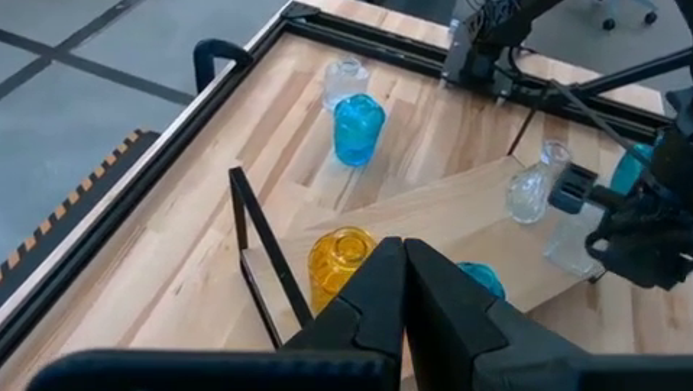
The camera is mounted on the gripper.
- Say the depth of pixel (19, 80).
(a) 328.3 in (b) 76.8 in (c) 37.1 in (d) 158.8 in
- (b)
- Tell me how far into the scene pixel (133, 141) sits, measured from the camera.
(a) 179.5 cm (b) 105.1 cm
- (a)
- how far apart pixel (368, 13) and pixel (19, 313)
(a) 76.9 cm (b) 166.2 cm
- (a)
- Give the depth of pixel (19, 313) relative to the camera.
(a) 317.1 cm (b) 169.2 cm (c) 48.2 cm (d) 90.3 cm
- (c)
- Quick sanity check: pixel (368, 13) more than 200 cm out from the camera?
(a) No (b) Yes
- (a)
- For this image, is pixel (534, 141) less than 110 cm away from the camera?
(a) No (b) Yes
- (b)
